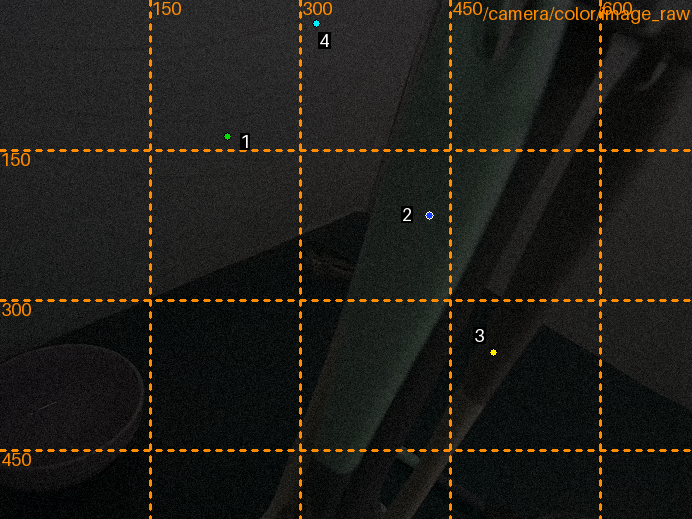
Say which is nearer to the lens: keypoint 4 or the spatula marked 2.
The spatula marked 2
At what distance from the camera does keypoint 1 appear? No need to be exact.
55 centimeters
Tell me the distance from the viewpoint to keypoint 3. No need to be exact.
13 centimeters
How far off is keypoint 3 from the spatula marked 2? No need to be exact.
8 centimeters
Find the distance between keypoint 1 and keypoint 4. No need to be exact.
18 centimeters
